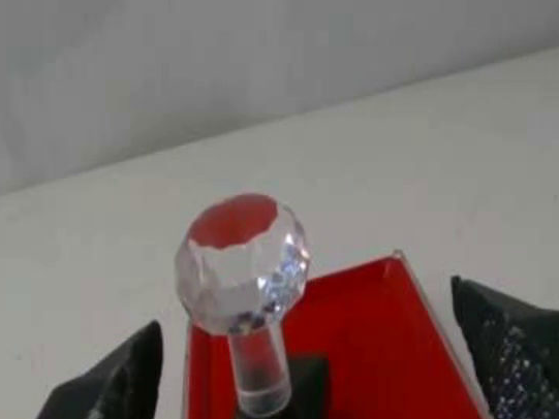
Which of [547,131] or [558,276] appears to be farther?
[547,131]

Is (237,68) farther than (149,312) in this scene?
Yes

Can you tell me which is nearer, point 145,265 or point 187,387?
point 187,387

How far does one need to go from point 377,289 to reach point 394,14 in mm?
204

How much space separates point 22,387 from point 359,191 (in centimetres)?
18.1

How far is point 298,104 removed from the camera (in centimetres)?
37.5

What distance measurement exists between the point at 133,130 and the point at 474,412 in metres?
0.29

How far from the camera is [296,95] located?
37.2 centimetres

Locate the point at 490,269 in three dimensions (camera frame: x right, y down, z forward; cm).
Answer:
(8.9, 1.9, 21.1)

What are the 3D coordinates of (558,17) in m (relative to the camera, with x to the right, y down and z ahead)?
(0.204, -0.105, 0.371)

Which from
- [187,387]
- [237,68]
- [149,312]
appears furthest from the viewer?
[237,68]

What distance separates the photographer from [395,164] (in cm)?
29.5

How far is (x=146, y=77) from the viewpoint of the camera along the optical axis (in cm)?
35.7

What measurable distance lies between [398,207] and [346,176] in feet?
0.14

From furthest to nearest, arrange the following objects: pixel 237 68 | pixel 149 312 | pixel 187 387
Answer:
pixel 237 68 → pixel 149 312 → pixel 187 387

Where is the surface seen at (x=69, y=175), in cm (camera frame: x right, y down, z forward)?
(-15.6, -1.8, 37.5)

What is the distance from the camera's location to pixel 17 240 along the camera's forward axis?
0.31 meters

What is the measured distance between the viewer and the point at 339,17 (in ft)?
1.17

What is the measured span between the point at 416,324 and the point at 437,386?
2.5 centimetres

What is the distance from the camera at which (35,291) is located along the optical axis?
0.868 feet

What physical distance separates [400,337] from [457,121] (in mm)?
173

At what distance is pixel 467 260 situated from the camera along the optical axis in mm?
218

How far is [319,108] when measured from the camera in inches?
14.82
